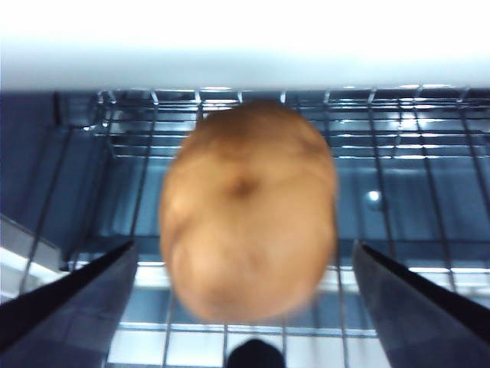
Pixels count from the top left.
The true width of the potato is 2.4 inches.
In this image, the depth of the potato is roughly 4.1 inches.
